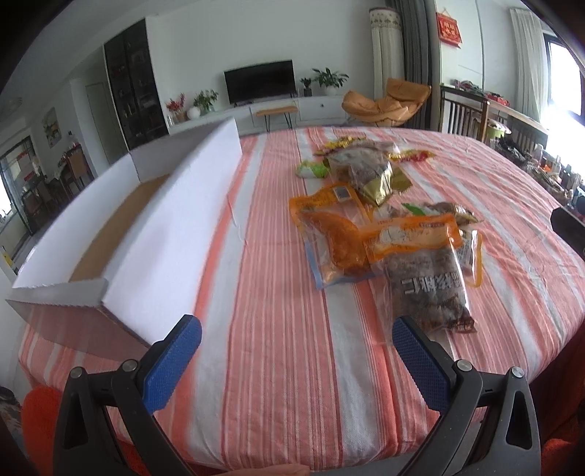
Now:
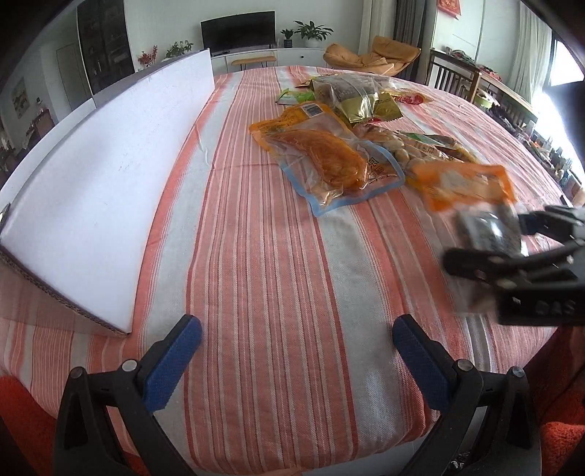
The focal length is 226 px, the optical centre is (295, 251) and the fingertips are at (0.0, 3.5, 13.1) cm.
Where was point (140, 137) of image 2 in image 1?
[187, 220]
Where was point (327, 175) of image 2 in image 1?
[335, 258]
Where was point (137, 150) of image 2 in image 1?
[185, 231]
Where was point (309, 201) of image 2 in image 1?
[315, 278]
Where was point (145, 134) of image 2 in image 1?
[190, 217]
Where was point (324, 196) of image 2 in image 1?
[328, 274]
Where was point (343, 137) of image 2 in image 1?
[357, 223]
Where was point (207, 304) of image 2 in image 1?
[243, 350]
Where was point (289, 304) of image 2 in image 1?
[300, 352]
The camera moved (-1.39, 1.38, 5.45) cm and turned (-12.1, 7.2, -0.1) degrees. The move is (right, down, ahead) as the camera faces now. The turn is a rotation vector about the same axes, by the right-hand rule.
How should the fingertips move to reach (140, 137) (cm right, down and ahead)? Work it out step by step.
Match in image 1: (187, 220)
Lens distortion: too large to triangulate
Depth by eye ≈ 12.5 cm
Right of the camera ≈ -11.8 cm
Down from the camera ≈ -8.7 cm
Offset = (right, down, depth) − fingertips = (-11.8, -8.7, 12.5) − (0.0, 3.5, 13.1) = (-11.8, -12.2, -0.6) cm
Between the fingers? no
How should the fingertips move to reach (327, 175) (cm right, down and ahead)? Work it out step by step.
Match in image 1: (335, 258)
Lens distortion: too large to triangulate
Depth by eye ≈ 15.9 cm
Right of the camera ≈ 2.3 cm
Down from the camera ≈ -5.6 cm
Offset = (right, down, depth) − fingertips = (2.3, -5.6, 15.9) − (0.0, 3.5, 13.1) = (2.3, -9.1, 2.8) cm
Between the fingers? no
